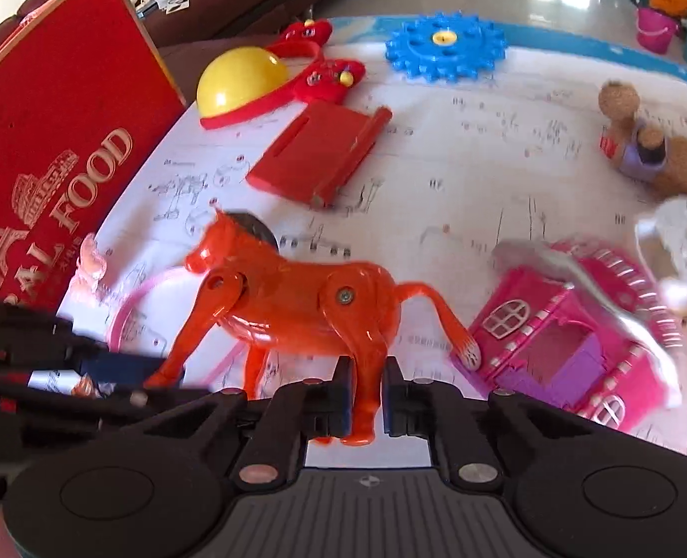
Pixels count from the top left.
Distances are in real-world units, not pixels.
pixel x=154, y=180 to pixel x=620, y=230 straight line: 40.4 centimetres
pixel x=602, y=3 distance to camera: 125.9 centimetres
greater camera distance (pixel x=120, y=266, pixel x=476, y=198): pixel x=120, y=266
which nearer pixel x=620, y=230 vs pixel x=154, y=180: pixel x=620, y=230
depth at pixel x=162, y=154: 34.8 centimetres
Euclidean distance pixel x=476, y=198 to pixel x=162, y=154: 31.4 centimetres
